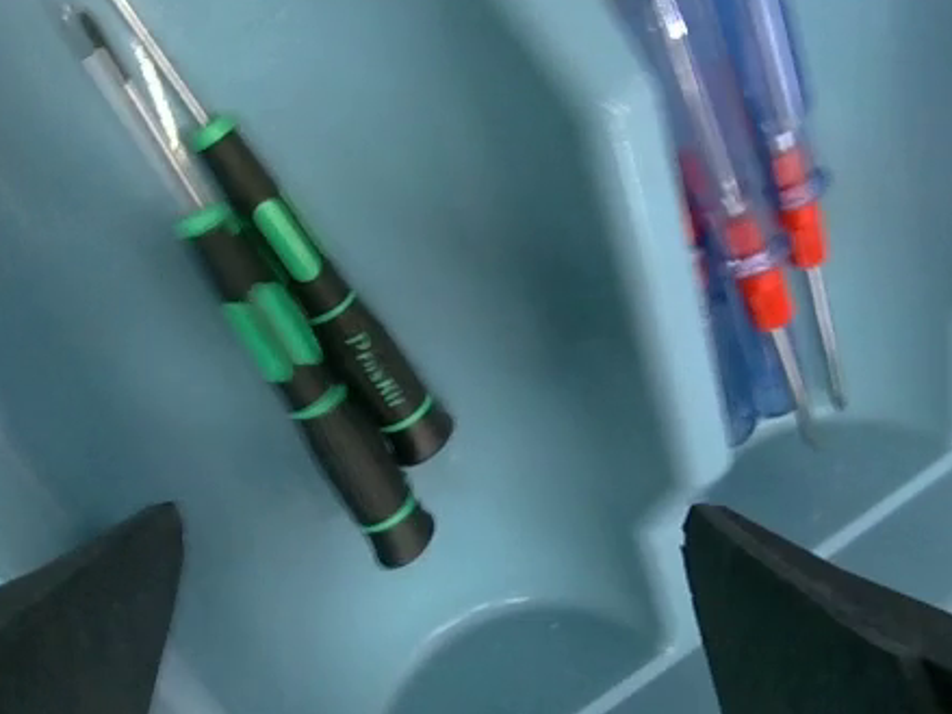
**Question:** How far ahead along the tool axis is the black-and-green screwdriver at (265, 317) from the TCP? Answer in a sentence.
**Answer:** Projected onto the approach axis, the distance from the fingertips to the black-and-green screwdriver at (265, 317) comes to 62 millimeters.

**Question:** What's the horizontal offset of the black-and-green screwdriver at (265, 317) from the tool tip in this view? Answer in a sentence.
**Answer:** I need to move sideways to line up with the black-and-green screwdriver at (265, 317), and the move is 38 millimeters left.

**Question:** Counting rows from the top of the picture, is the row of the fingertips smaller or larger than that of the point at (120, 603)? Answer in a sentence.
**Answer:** The row number is smaller for the fingertips.

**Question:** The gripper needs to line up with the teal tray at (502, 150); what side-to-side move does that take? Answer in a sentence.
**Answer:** I need to move sideways to line up with the teal tray at (502, 150), and the move is 15 millimeters right.

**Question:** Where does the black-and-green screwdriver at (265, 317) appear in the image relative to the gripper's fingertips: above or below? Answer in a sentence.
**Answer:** In the image, the black-and-green screwdriver at (265, 317) is above the gripper's fingertips.

